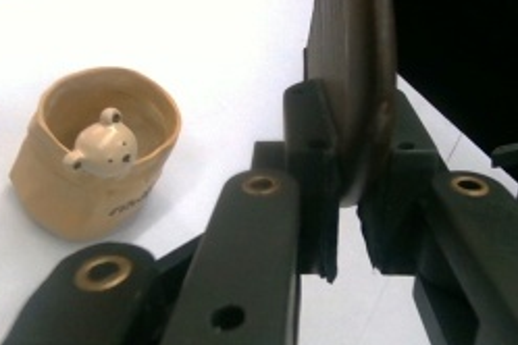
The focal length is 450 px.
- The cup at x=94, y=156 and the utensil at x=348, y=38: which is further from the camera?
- Of the cup at x=94, y=156 and the utensil at x=348, y=38, the one sitting further away is the cup.
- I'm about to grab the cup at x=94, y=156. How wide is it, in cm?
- To grasp the cup at x=94, y=156, the gripper must open about 7.1 centimetres.
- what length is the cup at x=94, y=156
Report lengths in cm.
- Taking its longest dimension, the cup at x=94, y=156 measures about 10.5 centimetres.
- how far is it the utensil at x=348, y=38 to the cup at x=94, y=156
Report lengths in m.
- The utensil at x=348, y=38 and the cup at x=94, y=156 are 0.168 metres apart.
